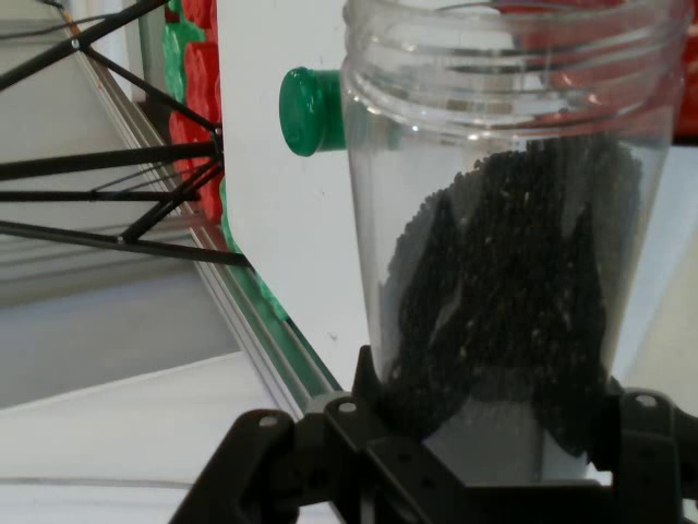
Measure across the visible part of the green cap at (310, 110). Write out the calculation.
Physical span ≈ 3.4 cm
Edges: (307, 68), (314, 153)
Apparent span = √((314 - 307)² + (153 - 68)²) = 85 px
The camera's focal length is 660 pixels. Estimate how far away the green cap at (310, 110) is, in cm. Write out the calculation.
Depth = focal length × physical span / apparent span = 660 × 3.4 / 85 = 26.4 cm
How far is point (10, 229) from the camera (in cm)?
74.2
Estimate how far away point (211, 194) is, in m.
1.06
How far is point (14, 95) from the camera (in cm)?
176.8
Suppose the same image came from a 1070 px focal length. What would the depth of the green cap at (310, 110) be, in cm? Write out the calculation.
Depth = focal length × physical span / apparent span = 1070 × 3.4 / 85 = 42.8 cm
